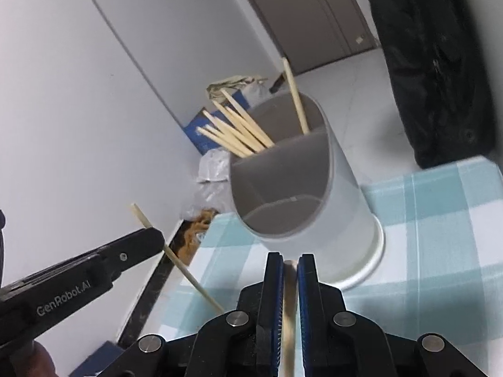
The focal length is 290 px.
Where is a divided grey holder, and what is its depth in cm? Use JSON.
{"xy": [325, 222], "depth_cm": 22.3}
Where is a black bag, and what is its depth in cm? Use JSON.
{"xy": [418, 7], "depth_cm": 28.1}
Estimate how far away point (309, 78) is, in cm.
230.8
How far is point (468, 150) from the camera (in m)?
0.378
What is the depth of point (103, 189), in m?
1.008
